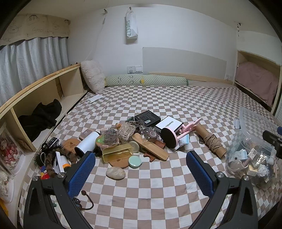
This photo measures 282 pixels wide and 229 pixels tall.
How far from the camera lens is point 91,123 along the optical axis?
1.894 feet

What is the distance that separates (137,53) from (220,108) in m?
0.969

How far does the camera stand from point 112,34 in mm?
852

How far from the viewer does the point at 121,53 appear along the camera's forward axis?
0.997 metres

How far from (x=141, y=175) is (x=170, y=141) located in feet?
0.589

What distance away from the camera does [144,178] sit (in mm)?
341

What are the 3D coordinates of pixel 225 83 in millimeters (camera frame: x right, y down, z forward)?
(1221, -525, 1116)

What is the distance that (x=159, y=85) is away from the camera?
1059 mm

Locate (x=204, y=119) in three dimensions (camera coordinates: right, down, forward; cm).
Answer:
(39.9, -0.7, 59.1)

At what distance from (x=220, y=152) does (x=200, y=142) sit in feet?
0.363

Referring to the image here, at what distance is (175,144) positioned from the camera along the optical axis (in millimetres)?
407

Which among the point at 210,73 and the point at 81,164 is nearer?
the point at 81,164

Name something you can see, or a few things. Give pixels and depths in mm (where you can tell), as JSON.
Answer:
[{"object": "twine-wrapped cardboard tube", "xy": [211, 140], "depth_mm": 397}, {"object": "grey stone", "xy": [115, 173], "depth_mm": 338}, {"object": "white Chanel box", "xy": [169, 124], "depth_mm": 505}, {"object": "mint round case", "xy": [134, 161], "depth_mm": 390}, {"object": "braided cord", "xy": [92, 203]}, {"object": "wooden board", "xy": [149, 147], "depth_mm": 424}]

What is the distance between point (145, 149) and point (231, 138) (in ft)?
1.601

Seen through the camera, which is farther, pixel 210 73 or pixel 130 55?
pixel 210 73

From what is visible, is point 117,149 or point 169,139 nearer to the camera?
point 117,149

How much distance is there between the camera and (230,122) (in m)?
0.544

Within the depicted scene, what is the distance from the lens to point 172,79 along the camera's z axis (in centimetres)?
106.5
